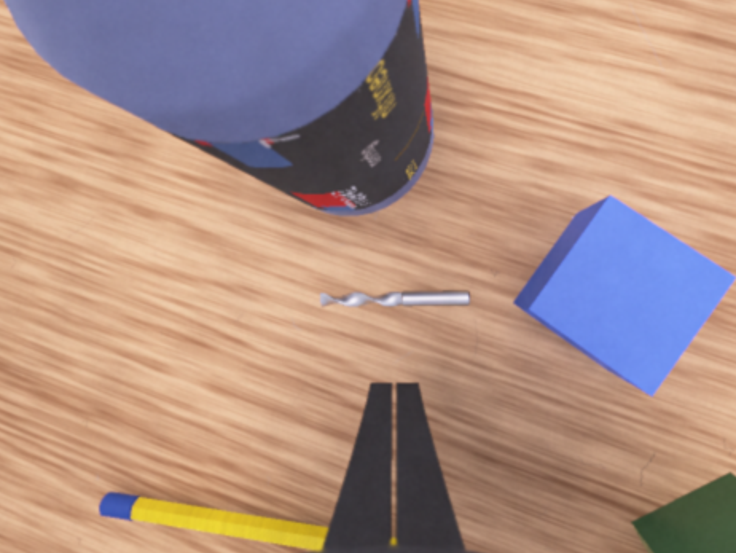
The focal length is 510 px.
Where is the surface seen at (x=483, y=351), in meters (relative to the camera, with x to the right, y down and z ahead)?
(0.045, 0.029, 0.199)

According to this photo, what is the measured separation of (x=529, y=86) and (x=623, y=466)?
15.0cm

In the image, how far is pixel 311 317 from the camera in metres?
0.210

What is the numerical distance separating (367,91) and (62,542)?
231mm

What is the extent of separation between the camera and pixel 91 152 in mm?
227

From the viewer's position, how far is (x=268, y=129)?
91 mm

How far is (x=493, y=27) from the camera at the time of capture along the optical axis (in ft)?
0.651

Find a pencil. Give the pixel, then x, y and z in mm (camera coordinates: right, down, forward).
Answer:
(212, 520), at (-59, 93, 208)

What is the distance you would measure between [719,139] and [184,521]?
25.4 cm

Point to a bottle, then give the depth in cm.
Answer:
(223,2), 6.4 cm

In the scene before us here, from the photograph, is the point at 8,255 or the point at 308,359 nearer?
the point at 308,359

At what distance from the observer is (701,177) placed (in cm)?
18.5

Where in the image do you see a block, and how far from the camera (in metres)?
(625, 292), 0.150 metres

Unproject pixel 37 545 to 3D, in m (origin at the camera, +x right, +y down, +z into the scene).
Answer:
(-0.136, 0.110, 0.229)

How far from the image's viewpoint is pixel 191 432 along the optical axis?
0.218 meters

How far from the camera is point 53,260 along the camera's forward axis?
0.753ft

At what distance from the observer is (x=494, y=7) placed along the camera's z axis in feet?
0.651

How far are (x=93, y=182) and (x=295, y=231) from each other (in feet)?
0.309
